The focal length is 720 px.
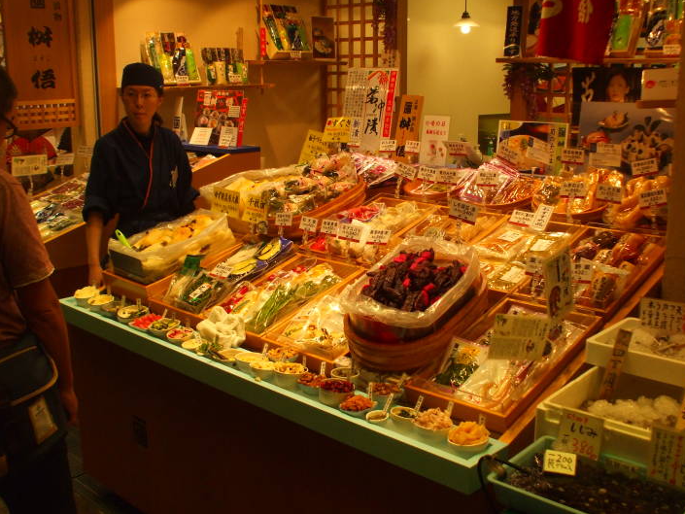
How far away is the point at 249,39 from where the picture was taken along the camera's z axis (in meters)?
7.74

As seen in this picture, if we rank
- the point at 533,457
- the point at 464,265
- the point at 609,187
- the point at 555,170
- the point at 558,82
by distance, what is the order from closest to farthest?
the point at 533,457 → the point at 464,265 → the point at 609,187 → the point at 555,170 → the point at 558,82

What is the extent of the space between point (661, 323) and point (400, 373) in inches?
31.6

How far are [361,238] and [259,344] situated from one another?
737 millimetres

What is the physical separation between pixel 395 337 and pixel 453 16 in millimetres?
9632

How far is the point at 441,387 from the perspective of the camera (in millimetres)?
2247

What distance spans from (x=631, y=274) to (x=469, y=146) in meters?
1.67

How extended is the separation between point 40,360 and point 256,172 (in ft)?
6.77

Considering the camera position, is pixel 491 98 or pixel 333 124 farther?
pixel 491 98

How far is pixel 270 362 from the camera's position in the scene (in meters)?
2.52

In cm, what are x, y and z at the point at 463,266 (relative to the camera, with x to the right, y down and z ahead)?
(43, 3, 256)

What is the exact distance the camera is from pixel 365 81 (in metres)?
4.80

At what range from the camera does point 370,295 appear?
244 cm

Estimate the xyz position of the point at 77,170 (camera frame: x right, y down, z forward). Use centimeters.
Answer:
(-238, -77, 644)

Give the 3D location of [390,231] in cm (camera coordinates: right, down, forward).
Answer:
(21, -11, 318)

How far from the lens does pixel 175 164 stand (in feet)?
12.6

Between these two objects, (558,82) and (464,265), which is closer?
(464,265)

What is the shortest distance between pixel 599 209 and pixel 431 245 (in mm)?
945

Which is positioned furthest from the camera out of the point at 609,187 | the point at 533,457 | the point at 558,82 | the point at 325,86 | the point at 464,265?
the point at 325,86

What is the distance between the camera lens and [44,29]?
5906 mm

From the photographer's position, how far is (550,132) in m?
3.83

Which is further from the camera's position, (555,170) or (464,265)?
(555,170)

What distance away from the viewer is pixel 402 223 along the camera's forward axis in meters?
3.40
